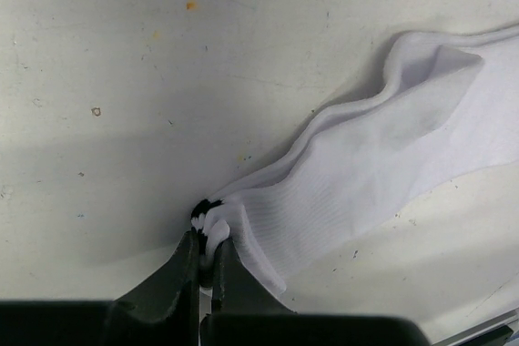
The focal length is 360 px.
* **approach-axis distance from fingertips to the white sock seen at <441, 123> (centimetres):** 4.7
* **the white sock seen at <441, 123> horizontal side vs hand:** right
